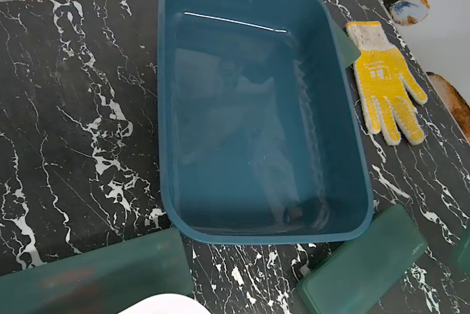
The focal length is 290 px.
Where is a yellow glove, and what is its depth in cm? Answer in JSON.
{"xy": [383, 76], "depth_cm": 51.5}
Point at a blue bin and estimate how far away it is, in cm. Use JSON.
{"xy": [264, 167], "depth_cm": 39.7}
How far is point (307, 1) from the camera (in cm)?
43.2
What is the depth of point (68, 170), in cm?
33.1
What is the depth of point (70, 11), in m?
0.396
